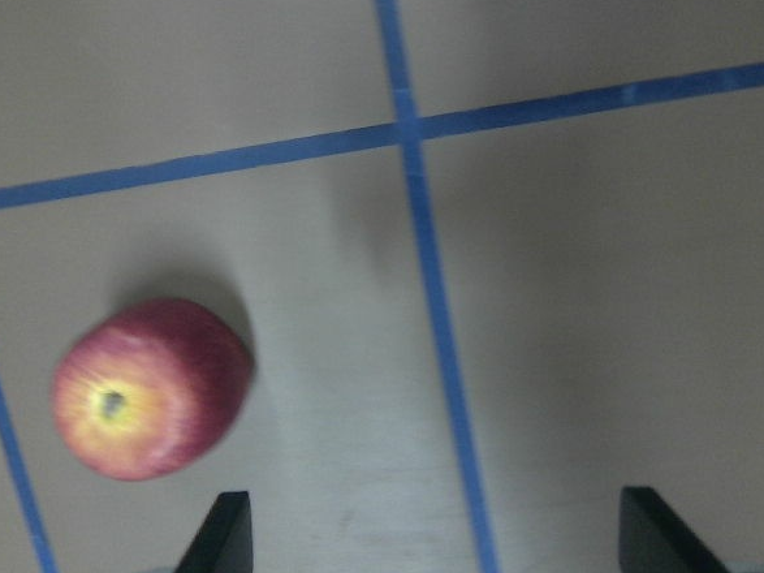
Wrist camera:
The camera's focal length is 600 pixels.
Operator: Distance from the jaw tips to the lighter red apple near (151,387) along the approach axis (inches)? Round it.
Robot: 3 inches.
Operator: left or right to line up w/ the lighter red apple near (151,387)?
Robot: Left.
